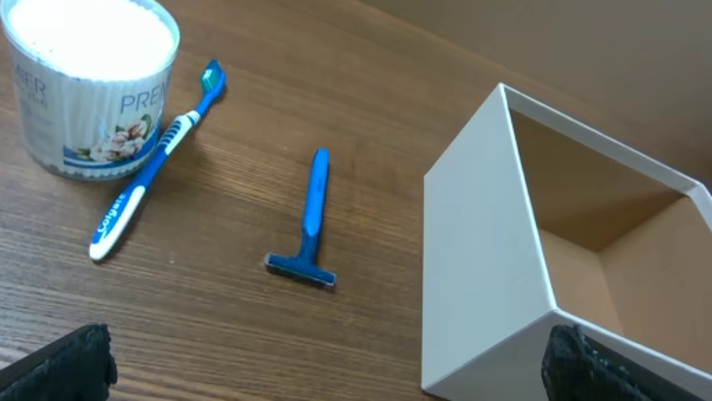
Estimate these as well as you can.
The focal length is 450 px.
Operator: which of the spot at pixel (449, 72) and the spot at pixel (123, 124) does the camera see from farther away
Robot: spot at pixel (449, 72)
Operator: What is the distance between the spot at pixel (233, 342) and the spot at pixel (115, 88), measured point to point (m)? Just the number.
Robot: 0.138
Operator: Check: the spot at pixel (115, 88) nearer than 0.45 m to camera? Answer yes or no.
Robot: yes
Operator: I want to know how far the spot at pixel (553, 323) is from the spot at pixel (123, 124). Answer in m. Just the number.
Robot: 0.224
